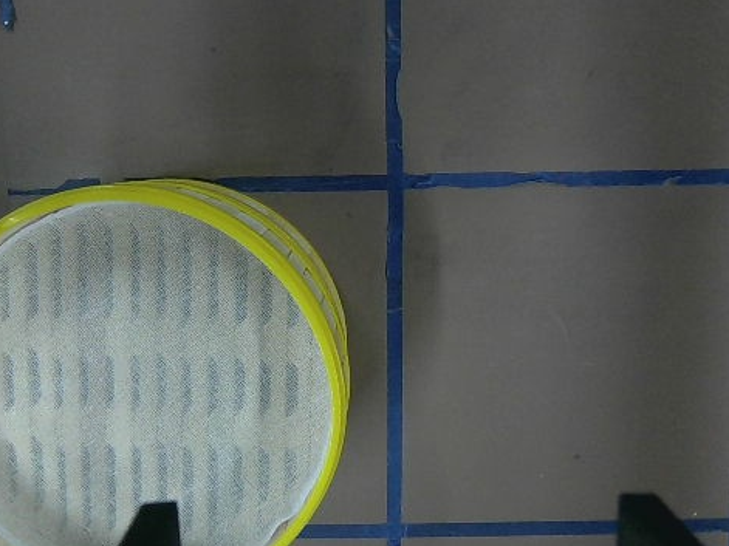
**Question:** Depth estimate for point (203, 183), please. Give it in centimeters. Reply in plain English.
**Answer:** It's about 43 centimetres away.

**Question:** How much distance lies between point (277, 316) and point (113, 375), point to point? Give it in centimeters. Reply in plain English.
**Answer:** roughly 10 centimetres

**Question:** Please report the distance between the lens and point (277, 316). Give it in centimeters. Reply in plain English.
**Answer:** 38 centimetres from the camera.

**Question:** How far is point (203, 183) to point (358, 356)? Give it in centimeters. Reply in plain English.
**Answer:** About 15 centimetres.

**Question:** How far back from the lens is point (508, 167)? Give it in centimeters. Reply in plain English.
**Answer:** Its depth is about 46 centimetres.

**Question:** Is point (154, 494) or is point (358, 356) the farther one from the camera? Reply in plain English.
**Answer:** Point (358, 356), I'd say.

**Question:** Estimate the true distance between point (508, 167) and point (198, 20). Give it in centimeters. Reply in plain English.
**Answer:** roughly 21 centimetres

